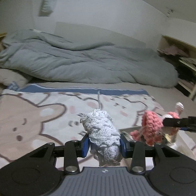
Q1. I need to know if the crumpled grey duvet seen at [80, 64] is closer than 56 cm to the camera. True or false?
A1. false

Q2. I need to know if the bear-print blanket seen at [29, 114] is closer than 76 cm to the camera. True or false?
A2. true

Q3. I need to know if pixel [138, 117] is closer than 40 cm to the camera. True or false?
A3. false

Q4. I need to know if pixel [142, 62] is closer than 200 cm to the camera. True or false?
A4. true

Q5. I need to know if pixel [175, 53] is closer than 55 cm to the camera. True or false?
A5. false

